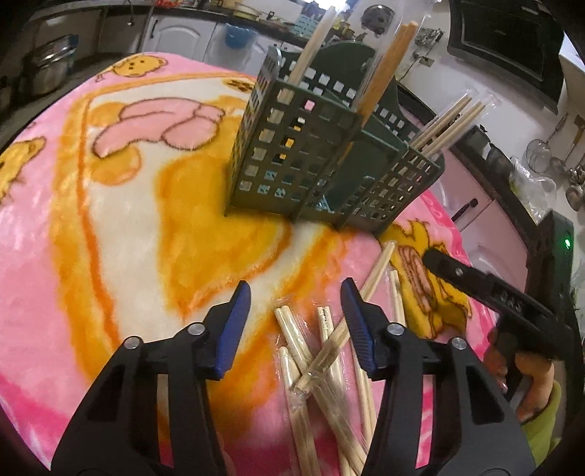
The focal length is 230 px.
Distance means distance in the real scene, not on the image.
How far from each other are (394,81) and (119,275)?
275 millimetres

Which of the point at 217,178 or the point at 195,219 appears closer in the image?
the point at 195,219

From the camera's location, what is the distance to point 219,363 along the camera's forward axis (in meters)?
0.065

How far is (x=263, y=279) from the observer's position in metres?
0.149

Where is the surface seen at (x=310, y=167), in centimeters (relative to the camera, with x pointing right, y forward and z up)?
(1.3, 15.9, 4.7)

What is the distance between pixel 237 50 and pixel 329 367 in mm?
1451

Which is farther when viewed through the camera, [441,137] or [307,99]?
[441,137]

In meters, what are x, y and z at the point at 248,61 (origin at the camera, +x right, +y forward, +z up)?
(-0.257, 1.030, 1.008)

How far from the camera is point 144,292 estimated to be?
0.106 meters

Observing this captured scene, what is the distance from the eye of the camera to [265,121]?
12.2cm

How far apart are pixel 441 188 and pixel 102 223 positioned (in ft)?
2.325

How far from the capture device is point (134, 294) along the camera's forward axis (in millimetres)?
102

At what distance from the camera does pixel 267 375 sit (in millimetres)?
109

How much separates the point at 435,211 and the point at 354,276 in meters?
0.367

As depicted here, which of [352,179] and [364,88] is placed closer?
[364,88]

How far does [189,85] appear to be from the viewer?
30.4 cm

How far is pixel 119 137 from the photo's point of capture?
0.165 metres
